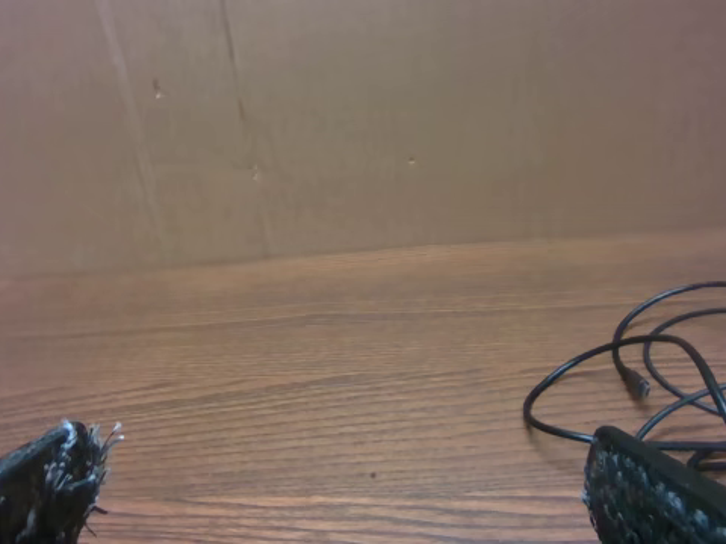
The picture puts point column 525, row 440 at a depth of 328 mm.
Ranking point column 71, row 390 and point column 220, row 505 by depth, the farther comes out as point column 71, row 390.
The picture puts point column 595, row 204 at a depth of 594 mm.
